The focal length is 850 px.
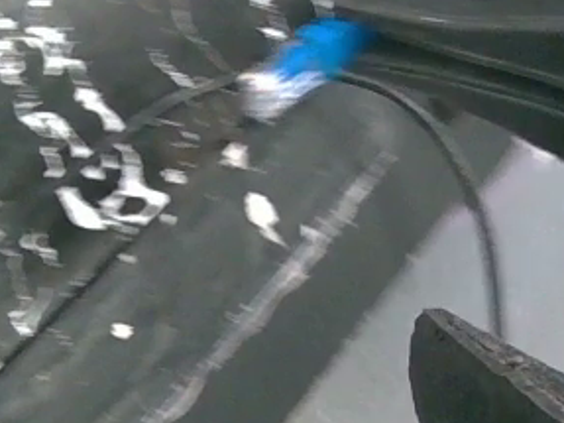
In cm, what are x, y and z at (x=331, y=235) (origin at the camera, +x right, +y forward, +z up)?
(2.3, 42.8, -1.2)

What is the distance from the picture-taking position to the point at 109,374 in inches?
13.69

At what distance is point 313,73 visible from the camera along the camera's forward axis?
230 mm

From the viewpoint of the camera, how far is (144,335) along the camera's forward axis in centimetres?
35.9

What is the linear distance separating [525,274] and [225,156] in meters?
0.234

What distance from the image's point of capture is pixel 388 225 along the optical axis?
1.493 feet

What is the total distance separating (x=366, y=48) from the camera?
0.238m

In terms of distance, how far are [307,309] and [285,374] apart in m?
0.033

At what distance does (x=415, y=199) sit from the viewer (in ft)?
1.542

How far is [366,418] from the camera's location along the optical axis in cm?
44.2

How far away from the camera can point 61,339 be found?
1.093 ft

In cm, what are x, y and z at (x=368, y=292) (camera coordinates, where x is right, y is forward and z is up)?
(4.3, 44.4, -4.1)

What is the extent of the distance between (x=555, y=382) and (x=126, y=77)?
273mm

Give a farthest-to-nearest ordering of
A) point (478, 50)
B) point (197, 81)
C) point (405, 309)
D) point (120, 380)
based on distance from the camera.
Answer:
point (405, 309) → point (197, 81) → point (120, 380) → point (478, 50)

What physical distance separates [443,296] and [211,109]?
18.2 centimetres

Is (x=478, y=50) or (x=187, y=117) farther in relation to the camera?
(x=187, y=117)

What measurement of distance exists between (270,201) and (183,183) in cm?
5.1

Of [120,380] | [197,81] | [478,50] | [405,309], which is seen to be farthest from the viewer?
[405,309]

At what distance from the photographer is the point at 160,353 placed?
14.31 inches

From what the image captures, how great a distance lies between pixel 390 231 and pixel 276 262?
3.04 inches

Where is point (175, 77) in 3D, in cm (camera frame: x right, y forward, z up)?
(-4.7, 36.9, 5.8)

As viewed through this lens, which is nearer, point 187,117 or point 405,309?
point 187,117
